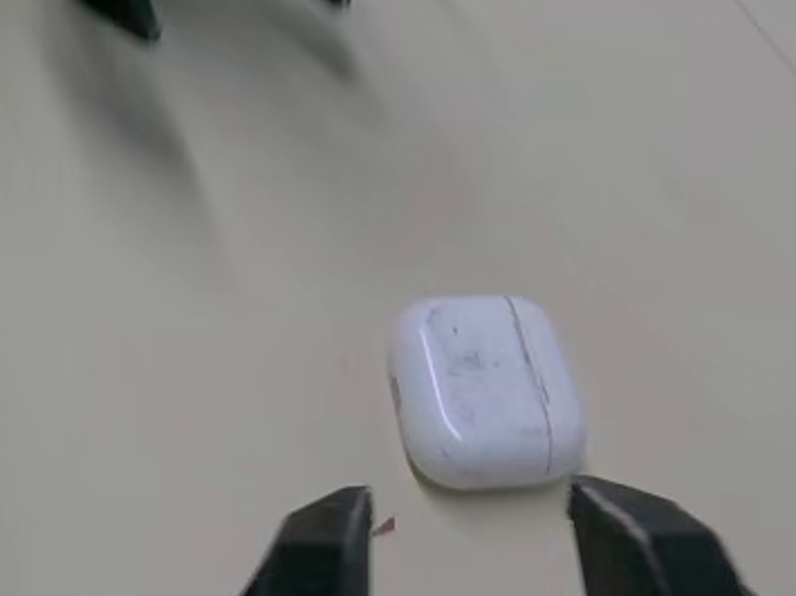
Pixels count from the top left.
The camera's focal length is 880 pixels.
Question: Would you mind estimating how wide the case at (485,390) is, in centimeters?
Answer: 4.2 cm.

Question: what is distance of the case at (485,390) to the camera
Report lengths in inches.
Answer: 7.8 in.

